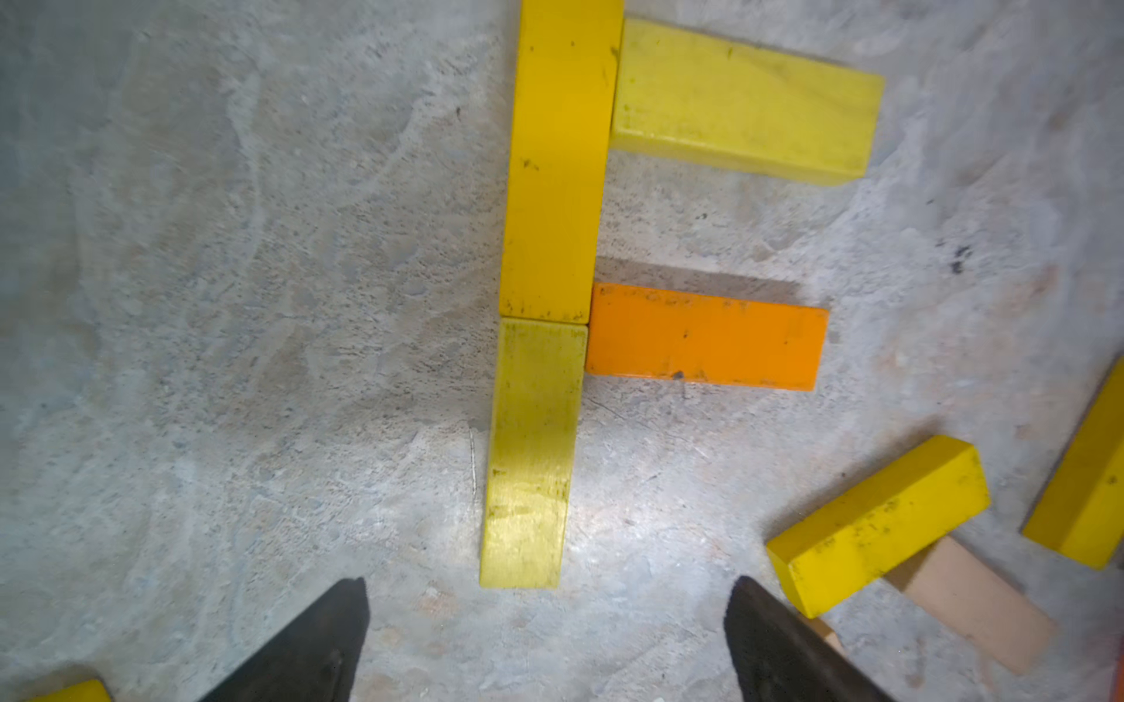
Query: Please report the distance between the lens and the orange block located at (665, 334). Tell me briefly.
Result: From the lens, the orange block located at (665, 334) is about 5.1 inches away.
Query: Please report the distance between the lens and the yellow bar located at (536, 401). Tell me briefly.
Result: From the lens, the yellow bar located at (536, 401) is about 5.0 inches away.
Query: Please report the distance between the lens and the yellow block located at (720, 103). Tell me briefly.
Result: From the lens, the yellow block located at (720, 103) is about 4.7 inches away.
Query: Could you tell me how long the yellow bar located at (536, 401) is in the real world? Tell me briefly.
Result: Taking its longest dimension, the yellow bar located at (536, 401) measures about 3.3 inches.
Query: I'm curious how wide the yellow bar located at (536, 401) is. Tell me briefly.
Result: The yellow bar located at (536, 401) has a width of 1.1 inches.
